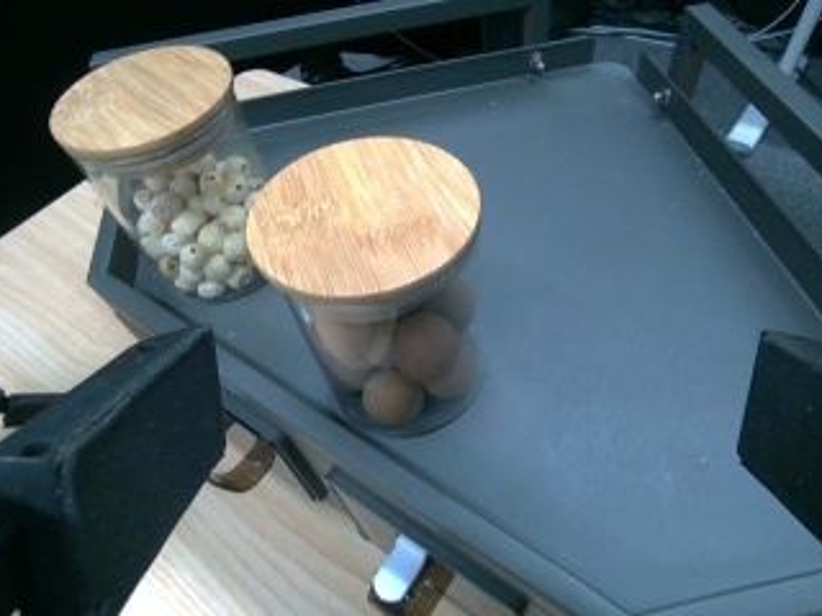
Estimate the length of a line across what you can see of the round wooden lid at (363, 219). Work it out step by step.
Physical span ≈ 6.3 cm
Edges: (250, 219), (476, 219)
Apparent span = 476 − 250 = 226 px
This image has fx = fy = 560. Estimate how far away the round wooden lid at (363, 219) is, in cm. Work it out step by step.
Distance from the camera = focal length × physical span / apparent span = 560 × 6.3 / 226 = 15.6 cm
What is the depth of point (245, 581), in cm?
29.1
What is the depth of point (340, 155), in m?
0.172
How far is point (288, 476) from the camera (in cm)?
32.5
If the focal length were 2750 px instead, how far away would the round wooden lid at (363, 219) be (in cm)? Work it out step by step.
Distance from the camera = focal length × physical span / apparent span = 2750 × 6.3 / 226 = 76.7 cm
